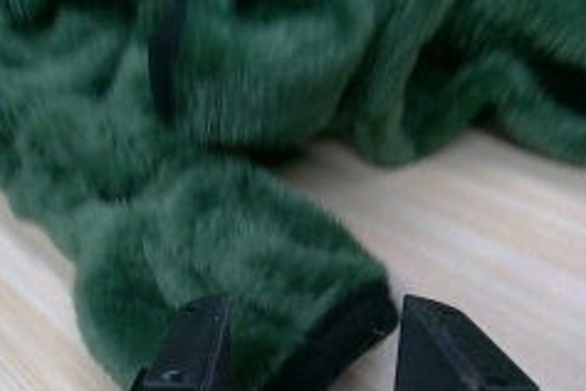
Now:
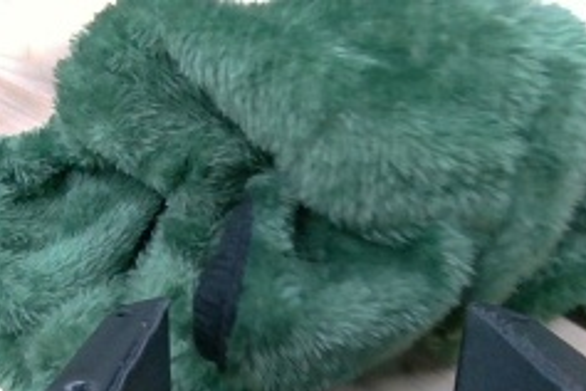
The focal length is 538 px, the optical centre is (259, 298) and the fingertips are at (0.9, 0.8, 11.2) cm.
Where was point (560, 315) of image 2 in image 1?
[474, 116]
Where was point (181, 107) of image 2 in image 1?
out of view
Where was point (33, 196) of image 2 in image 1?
[25, 23]
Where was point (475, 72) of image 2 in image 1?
out of view
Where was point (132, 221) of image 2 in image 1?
[109, 46]
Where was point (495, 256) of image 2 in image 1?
[395, 17]
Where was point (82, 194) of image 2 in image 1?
[69, 26]
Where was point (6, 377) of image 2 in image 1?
out of view
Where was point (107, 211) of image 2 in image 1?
[89, 39]
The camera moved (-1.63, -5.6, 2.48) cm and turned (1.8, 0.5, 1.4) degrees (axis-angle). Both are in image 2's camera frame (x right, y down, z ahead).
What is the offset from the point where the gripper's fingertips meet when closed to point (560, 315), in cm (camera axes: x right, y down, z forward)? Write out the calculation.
Match in image 1: (474, 116)
Lens distortion: small
With the camera's turn undone = (474, 116) rotated by (-1.8, -0.5, -1.4) degrees = (462, 130)
Shift in y = 130 - 315 = -185 px
Pixels from centre = 130 - 298 = -168 px
Depth = (focal length * move down - pixels from centre * move ahead) / shift = (538 * (-5.6) - (-168) * 2.48) / (-185) = (-3012.8 - (-416.64)) / (-185) = -2596.16 / (-185) = 14.0 cm
Right of the camera = (x - centre x) * depth / focal length = (560 - 259) * 14.0 / 538 = 7.8 cm
Down from the camera = (y - centre y) * depth / focal length = (315 - 298) * 14.0 / 538 = 0.4 cm
From the fingertips = (right, down, depth) - fingertips = (7.8, 0.4, 14.0) - (0.9, 0.8, 11.2) = (6.9, -0.4, 2.8) cm
Between the fingers? no
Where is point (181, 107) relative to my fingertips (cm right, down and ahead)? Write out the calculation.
Match in image 1: out of view, so can't triangulate
Estimated depth ~ 13.6 cm
Right of the camera = (x - centre x) * depth / focal length = (181 - 259) * 13.6 / 538 = -2.0 cm
Down from the camera = (y - centre y) * depth / focal length = (107 - 298) * 13.6 / 538 = -4.8 cm
From the fingertips = (right, down, depth) - fingertips = (-2.0, -4.8, 13.6) - (0.9, 0.8, 11.2) = (-2.9, -5.6, 2.4) cm
Between the fingers? no
